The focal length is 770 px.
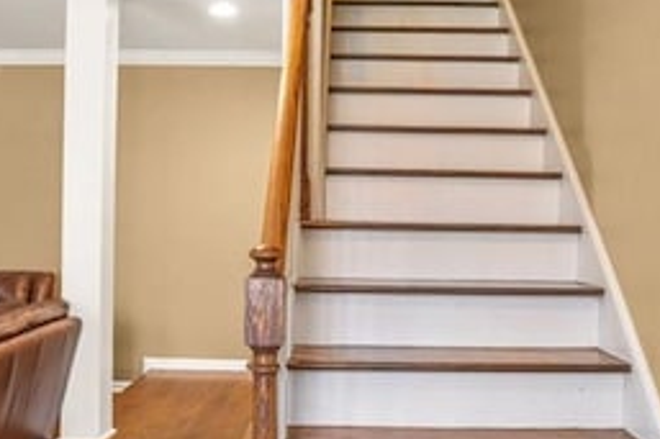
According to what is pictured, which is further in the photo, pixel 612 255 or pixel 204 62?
pixel 204 62

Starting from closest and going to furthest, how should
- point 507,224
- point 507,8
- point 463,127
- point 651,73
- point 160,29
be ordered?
point 651,73
point 507,224
point 463,127
point 507,8
point 160,29

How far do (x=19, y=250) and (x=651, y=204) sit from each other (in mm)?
5381

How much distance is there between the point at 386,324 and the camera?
2.33 meters

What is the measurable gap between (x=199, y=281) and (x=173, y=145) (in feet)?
3.58

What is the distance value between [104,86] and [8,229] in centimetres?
270

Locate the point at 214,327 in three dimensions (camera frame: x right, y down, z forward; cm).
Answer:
(-89, 84, 596)

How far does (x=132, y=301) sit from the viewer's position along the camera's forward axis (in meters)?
6.03

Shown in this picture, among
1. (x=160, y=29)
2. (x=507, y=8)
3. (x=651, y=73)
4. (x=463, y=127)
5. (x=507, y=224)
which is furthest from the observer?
(x=160, y=29)

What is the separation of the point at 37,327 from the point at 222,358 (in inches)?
98.9

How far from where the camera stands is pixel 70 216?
4017mm

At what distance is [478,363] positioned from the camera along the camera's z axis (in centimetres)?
209

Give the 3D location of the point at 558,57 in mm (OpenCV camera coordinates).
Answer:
(876, -616, 2922)

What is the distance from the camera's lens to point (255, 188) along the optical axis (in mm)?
6023

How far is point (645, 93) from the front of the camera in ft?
6.75

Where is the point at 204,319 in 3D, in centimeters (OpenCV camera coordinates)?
(-97, 78, 597)

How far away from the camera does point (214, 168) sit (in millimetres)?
6063

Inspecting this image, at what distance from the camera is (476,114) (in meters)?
3.29

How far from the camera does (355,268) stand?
101 inches

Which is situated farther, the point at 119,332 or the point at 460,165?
the point at 119,332

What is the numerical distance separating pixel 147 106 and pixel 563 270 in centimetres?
433

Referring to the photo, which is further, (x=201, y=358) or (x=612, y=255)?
(x=201, y=358)

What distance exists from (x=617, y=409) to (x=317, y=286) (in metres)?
0.92
